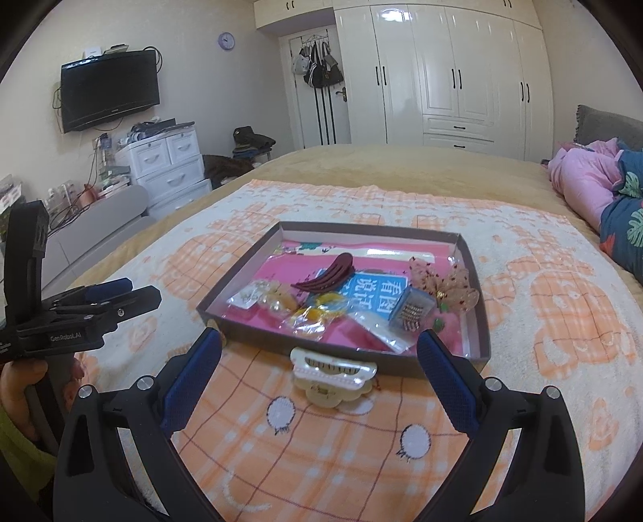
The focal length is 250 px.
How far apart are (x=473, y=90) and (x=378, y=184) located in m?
2.252

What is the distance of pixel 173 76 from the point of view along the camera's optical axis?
51.15 inches

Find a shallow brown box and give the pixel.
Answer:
[249,336]

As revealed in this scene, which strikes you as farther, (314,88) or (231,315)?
(314,88)

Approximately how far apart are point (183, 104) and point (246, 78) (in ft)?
3.230

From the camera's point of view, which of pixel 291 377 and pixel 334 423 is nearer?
pixel 334 423

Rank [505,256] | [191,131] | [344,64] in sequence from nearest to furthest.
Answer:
[505,256] < [191,131] < [344,64]

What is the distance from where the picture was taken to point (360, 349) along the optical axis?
0.192 metres

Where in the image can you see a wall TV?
[109,91]

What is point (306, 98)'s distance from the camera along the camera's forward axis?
280.3 cm

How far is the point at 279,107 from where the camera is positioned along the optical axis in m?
2.764

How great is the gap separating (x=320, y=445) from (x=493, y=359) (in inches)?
7.24

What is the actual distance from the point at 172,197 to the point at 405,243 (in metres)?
1.490

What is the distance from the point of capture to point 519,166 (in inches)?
38.10

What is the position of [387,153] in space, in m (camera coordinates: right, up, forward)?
(0.354, 0.577, 1.160)

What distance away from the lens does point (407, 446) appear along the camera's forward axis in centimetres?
14.2

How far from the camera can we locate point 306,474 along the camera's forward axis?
130mm

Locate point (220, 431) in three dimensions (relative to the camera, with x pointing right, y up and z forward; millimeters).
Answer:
(-84, -144, 163)

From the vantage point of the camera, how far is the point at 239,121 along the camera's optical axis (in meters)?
2.194
